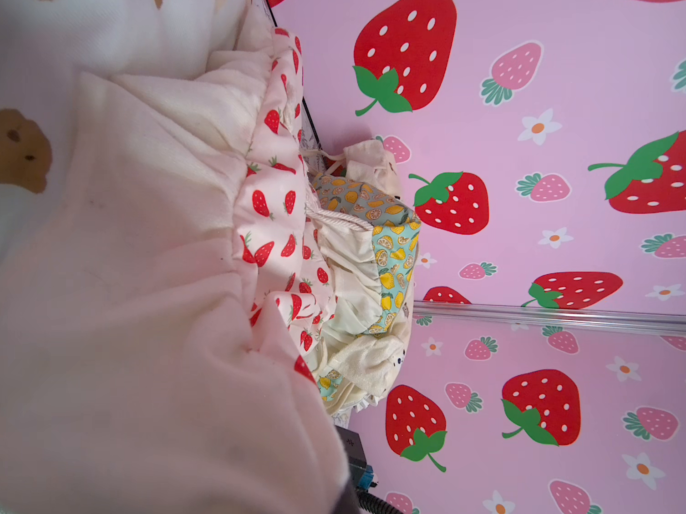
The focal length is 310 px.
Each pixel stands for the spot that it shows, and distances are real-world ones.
how far is it the spot at column 631, row 181 to the spot at column 520, row 98
Tell me briefly. Answer: I'd say 262 mm.
distance the spot at column 429, row 385 and the spot at column 8, row 42
Tell me briefly. Answer: Approximately 961 mm.
Out of the spot at column 631, row 181 and the spot at column 504, row 368, which one is the farther away? Tell me briefly. Answer: I think the spot at column 504, row 368.
